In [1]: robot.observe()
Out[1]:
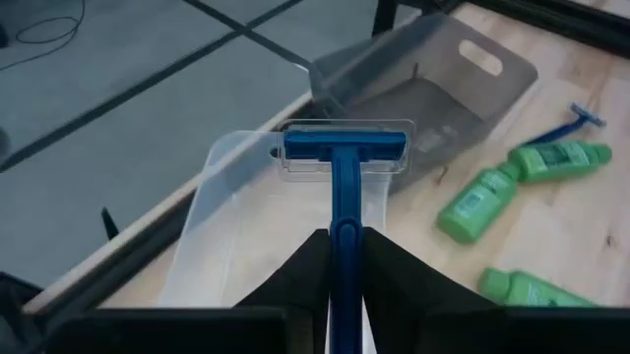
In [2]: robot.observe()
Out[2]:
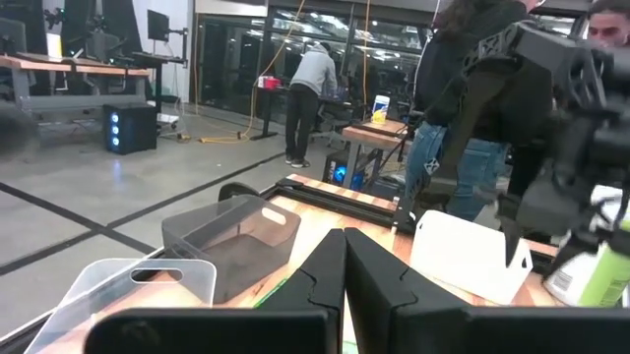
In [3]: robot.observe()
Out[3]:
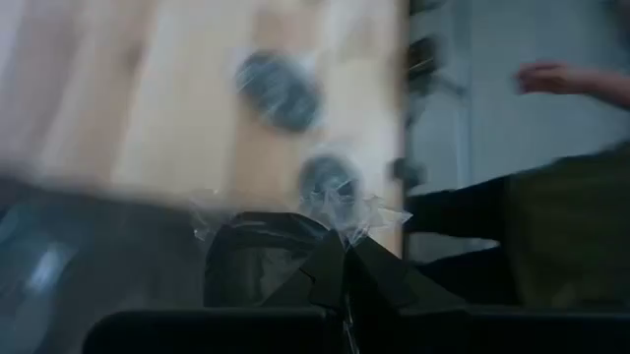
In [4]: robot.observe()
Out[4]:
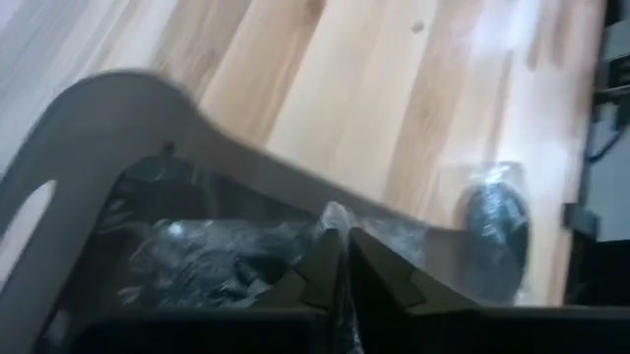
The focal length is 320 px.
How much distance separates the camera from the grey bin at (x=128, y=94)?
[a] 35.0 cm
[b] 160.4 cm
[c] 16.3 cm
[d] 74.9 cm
[c] 16.3 cm

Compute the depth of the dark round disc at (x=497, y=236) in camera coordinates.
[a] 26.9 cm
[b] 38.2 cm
[a] 26.9 cm

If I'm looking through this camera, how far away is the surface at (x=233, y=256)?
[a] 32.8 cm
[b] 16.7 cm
[b] 16.7 cm

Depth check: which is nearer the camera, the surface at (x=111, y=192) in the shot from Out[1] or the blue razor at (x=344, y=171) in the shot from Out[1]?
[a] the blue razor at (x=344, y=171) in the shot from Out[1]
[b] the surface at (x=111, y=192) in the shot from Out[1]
[a] the blue razor at (x=344, y=171) in the shot from Out[1]

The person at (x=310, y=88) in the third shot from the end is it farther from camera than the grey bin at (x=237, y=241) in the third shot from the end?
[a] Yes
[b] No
[a] Yes

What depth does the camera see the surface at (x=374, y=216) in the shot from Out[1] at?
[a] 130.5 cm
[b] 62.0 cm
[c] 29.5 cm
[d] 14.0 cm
[c] 29.5 cm

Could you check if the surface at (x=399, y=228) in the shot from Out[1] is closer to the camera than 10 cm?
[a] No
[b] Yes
[a] No

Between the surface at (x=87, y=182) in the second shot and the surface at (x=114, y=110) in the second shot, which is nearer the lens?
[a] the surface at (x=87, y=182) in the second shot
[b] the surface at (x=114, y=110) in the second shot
[a] the surface at (x=87, y=182) in the second shot

